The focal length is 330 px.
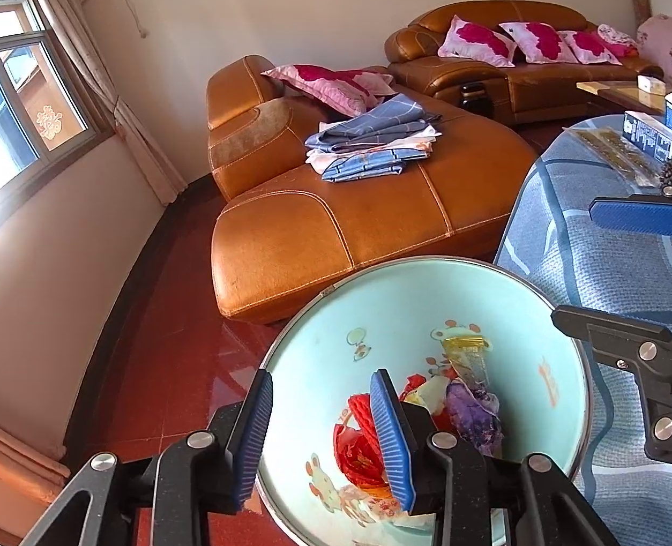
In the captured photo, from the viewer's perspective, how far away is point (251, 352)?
108.1 centimetres

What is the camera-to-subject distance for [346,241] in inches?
30.67

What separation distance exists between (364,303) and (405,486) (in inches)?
8.19

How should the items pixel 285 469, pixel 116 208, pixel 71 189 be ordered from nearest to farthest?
pixel 285 469
pixel 71 189
pixel 116 208

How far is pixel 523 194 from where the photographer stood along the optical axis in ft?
1.025

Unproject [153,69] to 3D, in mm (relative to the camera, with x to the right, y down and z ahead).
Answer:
(-1328, -1565, 1856)

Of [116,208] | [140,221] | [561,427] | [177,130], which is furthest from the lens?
[177,130]

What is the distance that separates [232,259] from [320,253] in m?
0.239

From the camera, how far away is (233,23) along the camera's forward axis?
180.2cm

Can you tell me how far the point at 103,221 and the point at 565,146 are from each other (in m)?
2.041

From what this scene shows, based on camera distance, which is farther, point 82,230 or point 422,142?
point 82,230

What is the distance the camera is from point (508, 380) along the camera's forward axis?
9.73 inches

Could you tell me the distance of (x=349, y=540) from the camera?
0.153 m

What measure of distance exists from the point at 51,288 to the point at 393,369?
152.0cm

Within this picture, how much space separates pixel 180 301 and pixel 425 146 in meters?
1.268

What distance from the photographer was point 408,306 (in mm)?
280

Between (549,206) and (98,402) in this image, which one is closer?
(549,206)

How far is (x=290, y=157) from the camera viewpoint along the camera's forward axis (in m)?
1.061

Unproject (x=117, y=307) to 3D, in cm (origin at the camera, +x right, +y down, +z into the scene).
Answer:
(-115.3, 16.4, 147.1)

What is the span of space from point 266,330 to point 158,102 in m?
2.072

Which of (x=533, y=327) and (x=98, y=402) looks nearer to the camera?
(x=533, y=327)

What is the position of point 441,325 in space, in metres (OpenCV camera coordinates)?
(0.097, 0.047, 0.289)

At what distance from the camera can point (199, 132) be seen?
224.6cm
